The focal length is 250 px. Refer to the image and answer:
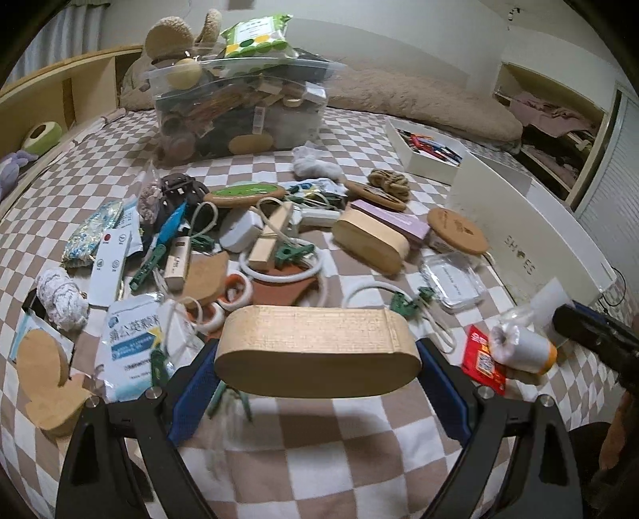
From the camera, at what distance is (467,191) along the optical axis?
12.90 inches

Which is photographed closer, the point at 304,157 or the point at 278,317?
the point at 278,317

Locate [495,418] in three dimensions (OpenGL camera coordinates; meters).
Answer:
(0.056, -0.045, -0.051)

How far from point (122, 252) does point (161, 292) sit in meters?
0.068

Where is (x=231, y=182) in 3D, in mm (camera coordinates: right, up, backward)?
(-130, 140, -341)

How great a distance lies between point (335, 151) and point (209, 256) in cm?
36.4

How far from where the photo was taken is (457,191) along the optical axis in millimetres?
352

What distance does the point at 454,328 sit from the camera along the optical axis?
217mm

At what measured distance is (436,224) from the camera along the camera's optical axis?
27.7 centimetres

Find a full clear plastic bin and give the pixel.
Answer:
[240,111]

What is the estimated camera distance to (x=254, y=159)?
15.87 inches

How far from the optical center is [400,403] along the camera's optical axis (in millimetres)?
162

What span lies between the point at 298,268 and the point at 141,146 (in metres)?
0.509

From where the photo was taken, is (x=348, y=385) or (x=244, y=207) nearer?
(x=348, y=385)

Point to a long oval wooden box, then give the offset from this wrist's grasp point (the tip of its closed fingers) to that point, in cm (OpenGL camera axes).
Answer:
(318, 347), offset (0.1, 0.8, 4.5)

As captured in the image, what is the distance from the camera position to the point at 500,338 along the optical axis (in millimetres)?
187

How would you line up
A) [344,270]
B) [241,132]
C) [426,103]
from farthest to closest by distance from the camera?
[426,103] → [241,132] → [344,270]

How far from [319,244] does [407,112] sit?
0.880 metres

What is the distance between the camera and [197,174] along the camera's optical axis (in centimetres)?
35.1
